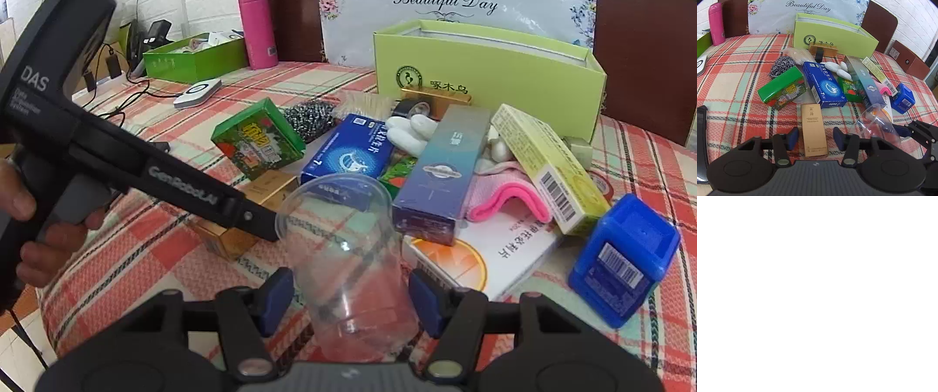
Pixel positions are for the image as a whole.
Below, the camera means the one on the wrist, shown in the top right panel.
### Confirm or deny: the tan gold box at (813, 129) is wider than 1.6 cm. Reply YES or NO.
YES

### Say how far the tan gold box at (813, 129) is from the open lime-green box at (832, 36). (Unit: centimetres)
Best guess: 27.1 cm.

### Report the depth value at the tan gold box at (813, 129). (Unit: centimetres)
13.9 cm, roughly.

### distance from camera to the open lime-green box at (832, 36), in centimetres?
About 28.2 cm.

